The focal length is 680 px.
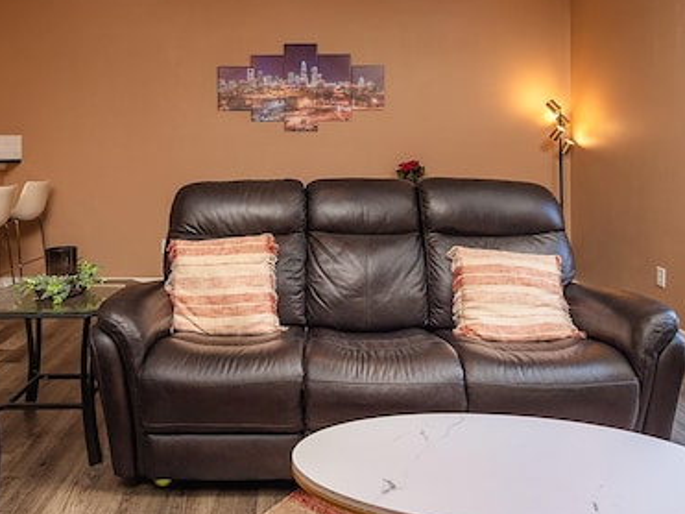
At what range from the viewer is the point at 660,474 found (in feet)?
5.08

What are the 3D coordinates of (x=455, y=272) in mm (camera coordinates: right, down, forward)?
(468, 64, 2892)

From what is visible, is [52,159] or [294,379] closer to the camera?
[294,379]

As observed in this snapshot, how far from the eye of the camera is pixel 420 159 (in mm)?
6075

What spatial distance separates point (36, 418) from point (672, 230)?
3844 millimetres

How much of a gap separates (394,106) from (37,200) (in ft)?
10.2

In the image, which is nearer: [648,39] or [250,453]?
[250,453]

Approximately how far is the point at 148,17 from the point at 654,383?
5.03m

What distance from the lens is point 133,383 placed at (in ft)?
7.38

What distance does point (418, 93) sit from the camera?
19.7 ft

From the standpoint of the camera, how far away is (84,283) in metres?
2.85

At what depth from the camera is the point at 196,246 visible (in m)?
2.80

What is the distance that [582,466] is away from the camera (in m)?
1.58

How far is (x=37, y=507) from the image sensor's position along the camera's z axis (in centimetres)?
223

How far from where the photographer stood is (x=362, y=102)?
5.98 m

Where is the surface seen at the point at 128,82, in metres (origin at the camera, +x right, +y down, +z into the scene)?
(-1.88, -1.53, 5.82)

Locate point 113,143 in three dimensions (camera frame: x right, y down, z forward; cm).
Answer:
(-202, -100, 586)

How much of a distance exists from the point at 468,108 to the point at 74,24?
3.51 meters

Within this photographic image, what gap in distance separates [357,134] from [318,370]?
3.99 m

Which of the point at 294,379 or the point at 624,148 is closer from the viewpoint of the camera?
the point at 294,379

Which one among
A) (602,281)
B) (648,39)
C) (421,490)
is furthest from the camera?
(602,281)

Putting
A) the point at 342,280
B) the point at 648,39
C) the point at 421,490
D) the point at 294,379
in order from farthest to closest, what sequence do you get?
the point at 648,39 → the point at 342,280 → the point at 294,379 → the point at 421,490

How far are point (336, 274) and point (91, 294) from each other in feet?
3.41
